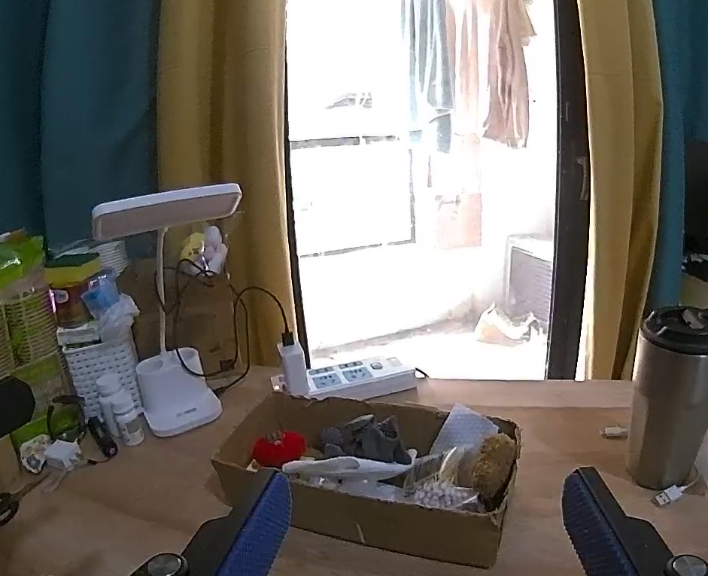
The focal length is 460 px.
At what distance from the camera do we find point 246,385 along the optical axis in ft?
2.167

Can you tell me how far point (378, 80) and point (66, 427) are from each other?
1677mm

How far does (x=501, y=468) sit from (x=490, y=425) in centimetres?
7.6

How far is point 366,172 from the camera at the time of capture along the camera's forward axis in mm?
2122

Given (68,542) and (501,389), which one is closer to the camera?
(68,542)

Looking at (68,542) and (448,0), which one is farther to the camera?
(448,0)

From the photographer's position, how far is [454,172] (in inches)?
72.05

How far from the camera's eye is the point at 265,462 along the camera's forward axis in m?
0.406

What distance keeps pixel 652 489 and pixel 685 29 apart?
1.509m

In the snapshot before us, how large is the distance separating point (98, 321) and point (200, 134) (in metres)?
0.337

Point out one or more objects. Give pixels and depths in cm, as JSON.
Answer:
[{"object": "steel tumbler", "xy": [678, 406], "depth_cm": 31.3}, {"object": "brown sponge", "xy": [493, 457], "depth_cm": 32.6}, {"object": "red plush", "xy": [281, 449], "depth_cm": 40.6}]

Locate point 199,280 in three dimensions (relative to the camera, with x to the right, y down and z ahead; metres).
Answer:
(-0.214, -0.014, 0.618)

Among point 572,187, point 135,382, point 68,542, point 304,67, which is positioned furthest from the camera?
point 304,67

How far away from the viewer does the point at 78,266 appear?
52.4cm

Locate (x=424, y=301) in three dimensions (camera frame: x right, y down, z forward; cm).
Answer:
(37.5, 7.1, 245.2)

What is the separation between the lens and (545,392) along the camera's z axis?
0.556 m

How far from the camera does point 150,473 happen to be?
466mm

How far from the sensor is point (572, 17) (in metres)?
1.059
